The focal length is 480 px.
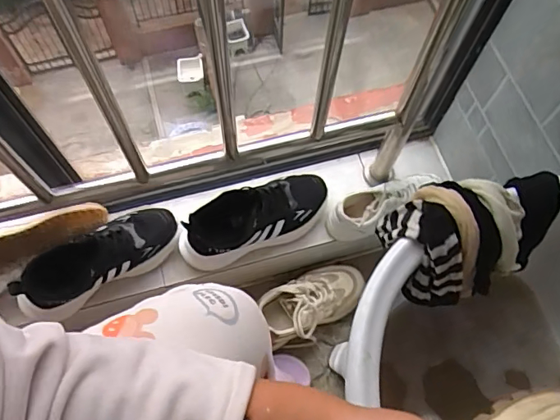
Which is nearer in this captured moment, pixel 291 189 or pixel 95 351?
pixel 95 351

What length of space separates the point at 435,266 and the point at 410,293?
2.25 inches

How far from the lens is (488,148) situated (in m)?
0.81

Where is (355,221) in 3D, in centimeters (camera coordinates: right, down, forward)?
(13.4, 2.1, 85.9)

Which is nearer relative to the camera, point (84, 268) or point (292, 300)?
point (84, 268)

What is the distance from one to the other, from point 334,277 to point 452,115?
372 mm

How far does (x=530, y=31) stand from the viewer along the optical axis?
0.64 metres

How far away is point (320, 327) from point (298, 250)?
0.535 ft

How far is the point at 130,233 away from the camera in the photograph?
838mm

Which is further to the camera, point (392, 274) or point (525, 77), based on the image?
point (525, 77)

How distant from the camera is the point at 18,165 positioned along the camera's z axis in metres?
0.61

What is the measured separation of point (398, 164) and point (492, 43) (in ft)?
0.95

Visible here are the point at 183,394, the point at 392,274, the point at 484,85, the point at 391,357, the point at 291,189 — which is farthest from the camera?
the point at 291,189

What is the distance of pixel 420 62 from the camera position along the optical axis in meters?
0.64

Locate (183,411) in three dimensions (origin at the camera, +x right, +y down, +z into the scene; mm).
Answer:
(-65, 136, 326)

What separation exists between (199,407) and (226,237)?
50.0cm

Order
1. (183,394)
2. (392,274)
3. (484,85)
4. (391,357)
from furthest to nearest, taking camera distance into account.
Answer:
1. (484,85)
2. (391,357)
3. (392,274)
4. (183,394)

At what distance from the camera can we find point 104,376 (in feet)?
1.07

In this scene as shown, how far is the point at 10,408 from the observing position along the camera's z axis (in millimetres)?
293

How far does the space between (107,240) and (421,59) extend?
22.36 inches

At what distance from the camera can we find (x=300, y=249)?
0.91 metres

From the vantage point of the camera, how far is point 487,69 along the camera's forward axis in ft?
2.44

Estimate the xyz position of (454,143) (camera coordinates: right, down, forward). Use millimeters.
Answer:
(325, -123, 901)
